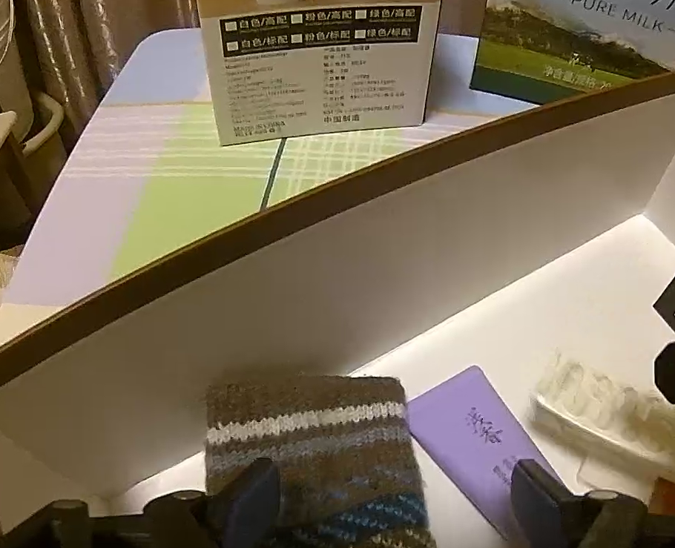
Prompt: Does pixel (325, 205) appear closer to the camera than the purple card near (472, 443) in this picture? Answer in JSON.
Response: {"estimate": true}

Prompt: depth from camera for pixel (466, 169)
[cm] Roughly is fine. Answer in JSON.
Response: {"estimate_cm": 18}

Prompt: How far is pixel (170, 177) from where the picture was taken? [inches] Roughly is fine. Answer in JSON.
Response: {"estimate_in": 13}

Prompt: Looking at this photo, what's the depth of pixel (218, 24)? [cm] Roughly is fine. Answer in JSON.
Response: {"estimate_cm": 27}

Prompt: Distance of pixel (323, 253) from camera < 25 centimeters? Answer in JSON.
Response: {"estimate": true}

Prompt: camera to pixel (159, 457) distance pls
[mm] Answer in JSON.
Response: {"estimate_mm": 205}

